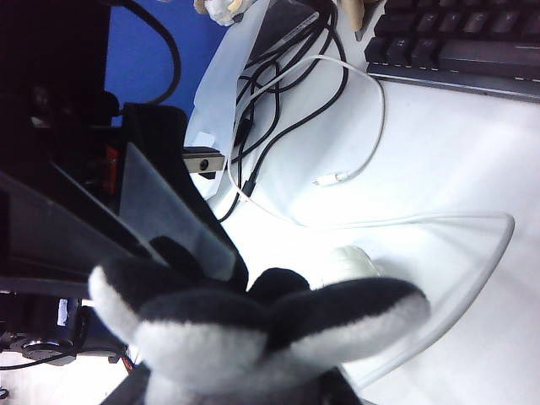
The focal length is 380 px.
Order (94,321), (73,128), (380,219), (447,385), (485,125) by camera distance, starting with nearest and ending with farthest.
(73,128), (447,385), (485,125), (380,219), (94,321)

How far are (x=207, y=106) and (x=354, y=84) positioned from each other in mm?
175

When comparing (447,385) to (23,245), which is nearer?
(23,245)

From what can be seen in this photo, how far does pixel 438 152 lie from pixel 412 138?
0.026 metres

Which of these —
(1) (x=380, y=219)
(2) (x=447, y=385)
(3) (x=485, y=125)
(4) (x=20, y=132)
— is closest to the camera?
(4) (x=20, y=132)

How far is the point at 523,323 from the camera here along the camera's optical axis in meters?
0.216

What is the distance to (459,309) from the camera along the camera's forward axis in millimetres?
241

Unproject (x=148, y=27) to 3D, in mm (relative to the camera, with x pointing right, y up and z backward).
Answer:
(-147, 202, -448)

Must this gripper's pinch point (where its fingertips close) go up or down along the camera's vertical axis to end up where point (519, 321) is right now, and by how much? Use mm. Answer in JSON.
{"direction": "down", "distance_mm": 30}

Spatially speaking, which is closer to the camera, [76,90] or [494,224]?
[76,90]

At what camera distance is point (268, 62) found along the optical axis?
45.9 centimetres

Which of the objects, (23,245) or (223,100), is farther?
(223,100)

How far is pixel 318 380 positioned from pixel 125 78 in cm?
46.3

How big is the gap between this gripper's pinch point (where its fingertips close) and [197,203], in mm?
51

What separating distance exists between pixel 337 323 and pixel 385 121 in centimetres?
28.6

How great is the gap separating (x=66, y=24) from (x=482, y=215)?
0.246 m

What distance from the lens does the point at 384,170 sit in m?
0.310

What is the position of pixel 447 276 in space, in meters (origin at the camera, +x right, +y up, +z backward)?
(0.113, -0.049, -0.252)

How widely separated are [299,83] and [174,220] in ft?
1.068

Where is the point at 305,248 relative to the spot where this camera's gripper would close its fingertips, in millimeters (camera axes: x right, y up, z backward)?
(36, -5, -250)

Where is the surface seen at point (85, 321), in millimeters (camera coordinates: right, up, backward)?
(-227, -144, -462)

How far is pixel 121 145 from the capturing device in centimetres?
15.0

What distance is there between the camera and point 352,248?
0.272m

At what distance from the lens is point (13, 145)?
107mm

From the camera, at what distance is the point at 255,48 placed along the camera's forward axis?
0.460 meters

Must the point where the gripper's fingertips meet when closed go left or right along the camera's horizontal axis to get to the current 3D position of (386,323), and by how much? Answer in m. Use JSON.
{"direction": "right", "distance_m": 0.027}

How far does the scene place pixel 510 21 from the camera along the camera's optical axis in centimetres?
23.3
